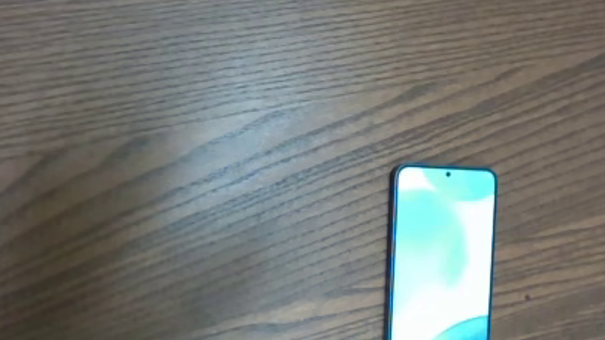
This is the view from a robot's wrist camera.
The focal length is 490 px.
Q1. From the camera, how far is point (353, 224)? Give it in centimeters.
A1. 31.3 cm

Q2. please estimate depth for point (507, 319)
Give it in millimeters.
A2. 340 mm

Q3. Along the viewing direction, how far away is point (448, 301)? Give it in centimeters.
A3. 31.9 cm

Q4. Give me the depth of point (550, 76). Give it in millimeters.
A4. 353 mm

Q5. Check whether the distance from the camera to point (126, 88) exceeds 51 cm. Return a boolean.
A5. false

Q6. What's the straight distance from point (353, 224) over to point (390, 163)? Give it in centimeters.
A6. 4.7 cm

